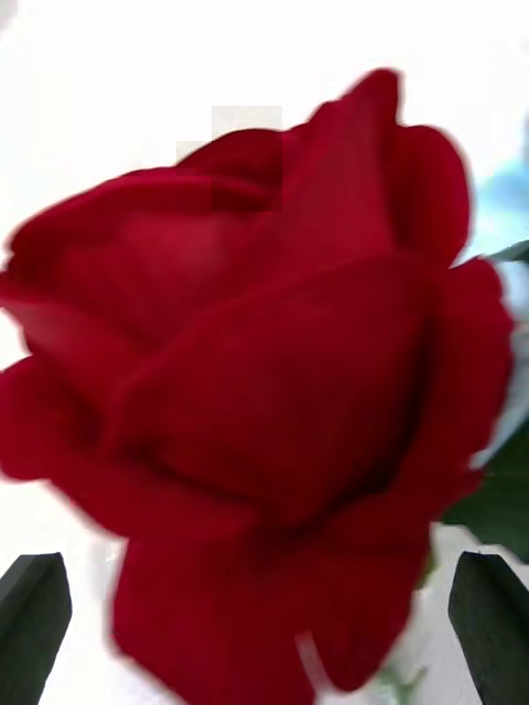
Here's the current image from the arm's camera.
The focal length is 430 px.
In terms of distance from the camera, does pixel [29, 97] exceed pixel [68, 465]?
yes
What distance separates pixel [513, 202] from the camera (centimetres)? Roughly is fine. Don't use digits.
eleven centimetres
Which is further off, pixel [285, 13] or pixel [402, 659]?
pixel [402, 659]
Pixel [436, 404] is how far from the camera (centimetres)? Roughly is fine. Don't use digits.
five centimetres
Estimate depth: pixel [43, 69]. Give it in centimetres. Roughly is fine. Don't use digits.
ten centimetres
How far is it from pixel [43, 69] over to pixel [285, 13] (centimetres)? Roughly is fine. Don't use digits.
six centimetres
